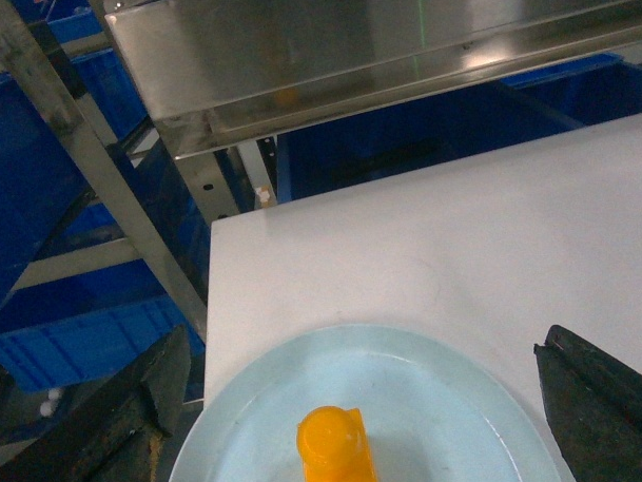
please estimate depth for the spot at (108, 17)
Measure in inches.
The camera is 10.3 inches from the spot at (108, 17).
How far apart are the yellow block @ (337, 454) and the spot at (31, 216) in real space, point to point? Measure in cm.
49.9 centimeters or so.
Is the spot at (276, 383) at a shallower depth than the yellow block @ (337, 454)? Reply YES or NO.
NO
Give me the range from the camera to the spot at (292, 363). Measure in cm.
25.5 centimeters.
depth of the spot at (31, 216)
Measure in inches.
It's 19.8 inches away.
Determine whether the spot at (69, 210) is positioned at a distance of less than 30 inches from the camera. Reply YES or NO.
YES
